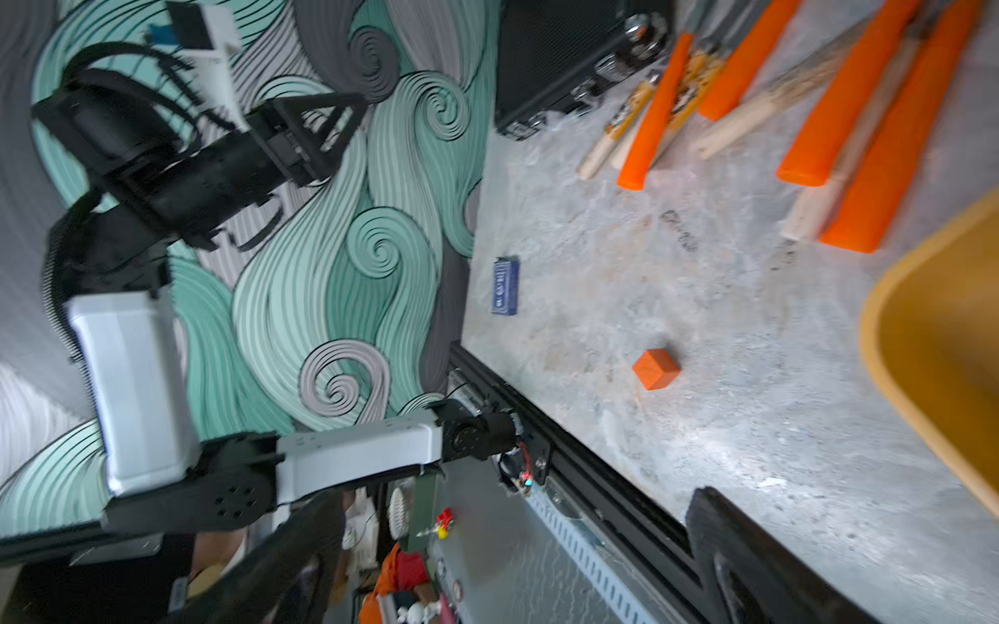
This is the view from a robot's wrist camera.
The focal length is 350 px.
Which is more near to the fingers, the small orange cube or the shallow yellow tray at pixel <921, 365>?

the shallow yellow tray

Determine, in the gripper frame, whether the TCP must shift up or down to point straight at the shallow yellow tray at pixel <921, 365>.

down

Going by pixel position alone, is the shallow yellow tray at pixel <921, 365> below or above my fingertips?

above

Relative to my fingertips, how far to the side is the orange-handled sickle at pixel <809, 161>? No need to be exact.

right: 21 cm

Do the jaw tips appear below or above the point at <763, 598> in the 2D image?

above

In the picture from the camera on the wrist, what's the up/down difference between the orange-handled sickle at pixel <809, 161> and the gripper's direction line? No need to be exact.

up: 6 cm

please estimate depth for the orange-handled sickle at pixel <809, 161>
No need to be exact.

24 cm

